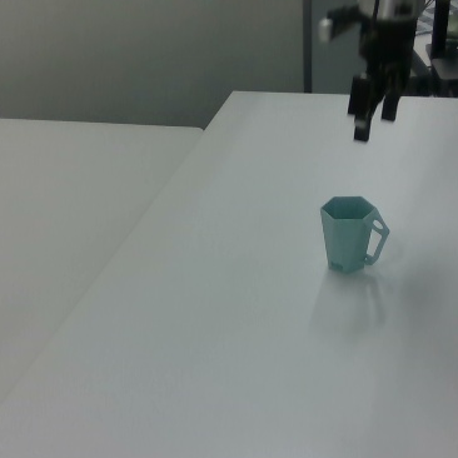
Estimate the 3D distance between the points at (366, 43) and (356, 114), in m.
0.097
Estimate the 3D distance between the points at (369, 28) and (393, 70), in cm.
8.4
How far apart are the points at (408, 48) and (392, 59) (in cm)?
2.8
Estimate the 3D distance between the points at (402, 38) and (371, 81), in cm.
7.0
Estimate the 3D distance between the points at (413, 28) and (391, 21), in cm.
4.4
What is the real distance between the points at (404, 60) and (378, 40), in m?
0.049
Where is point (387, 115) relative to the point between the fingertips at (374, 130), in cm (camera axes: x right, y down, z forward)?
2.5, -2.8, 2.4
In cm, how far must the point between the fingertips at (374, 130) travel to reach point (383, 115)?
4.5
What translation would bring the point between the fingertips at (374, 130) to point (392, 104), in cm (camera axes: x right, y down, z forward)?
2.9, -4.2, 1.0
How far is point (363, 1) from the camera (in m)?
1.032
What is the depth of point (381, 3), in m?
1.009
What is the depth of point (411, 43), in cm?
105.2
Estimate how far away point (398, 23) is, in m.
1.032
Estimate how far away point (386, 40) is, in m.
1.038
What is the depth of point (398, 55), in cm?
105.0
